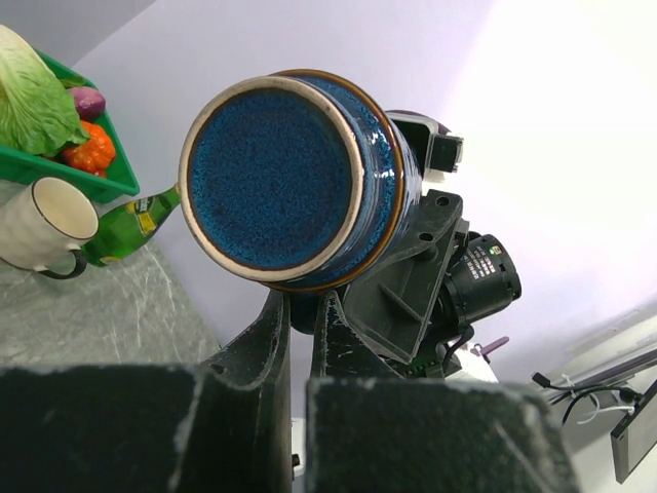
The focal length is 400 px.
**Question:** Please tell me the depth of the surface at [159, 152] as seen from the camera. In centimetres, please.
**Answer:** Close to 79.9 cm.

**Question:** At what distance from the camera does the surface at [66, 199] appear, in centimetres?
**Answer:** Estimated at 49.1 cm.

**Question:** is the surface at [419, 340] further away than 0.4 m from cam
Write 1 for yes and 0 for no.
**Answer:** 0

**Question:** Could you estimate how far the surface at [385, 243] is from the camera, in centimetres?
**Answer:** Around 11.7 cm.

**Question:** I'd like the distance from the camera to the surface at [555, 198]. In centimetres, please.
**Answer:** The depth is 75.5 cm.

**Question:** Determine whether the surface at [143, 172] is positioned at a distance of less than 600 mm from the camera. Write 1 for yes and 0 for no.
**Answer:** 0

